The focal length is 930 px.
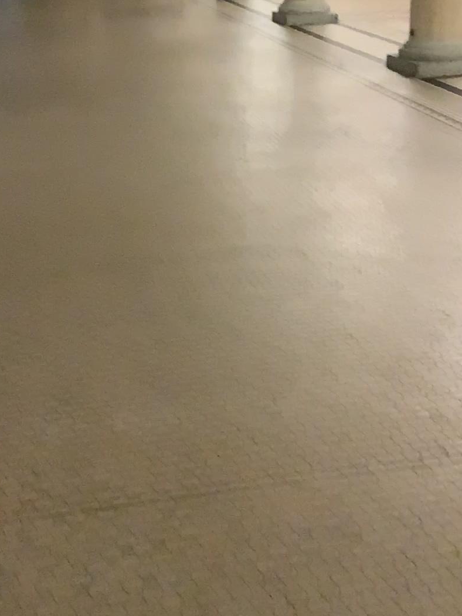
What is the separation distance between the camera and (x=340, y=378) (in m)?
3.08

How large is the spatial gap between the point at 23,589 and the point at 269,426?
91 centimetres

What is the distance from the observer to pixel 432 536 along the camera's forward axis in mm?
2353

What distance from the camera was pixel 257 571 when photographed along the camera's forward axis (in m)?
2.24

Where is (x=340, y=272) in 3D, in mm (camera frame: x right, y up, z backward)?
(455, 146, -3915)

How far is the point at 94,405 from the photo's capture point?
2939 mm

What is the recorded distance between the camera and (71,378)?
10.2 ft

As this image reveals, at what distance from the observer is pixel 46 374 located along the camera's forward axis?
3126 millimetres

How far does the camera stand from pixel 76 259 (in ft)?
13.4

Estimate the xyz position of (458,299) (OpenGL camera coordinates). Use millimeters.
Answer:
(883, 35, -3668)

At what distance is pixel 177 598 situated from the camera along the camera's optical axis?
85.0 inches

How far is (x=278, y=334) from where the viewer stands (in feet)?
11.1

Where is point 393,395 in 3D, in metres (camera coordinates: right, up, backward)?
(0.50, -0.27, -2.98)
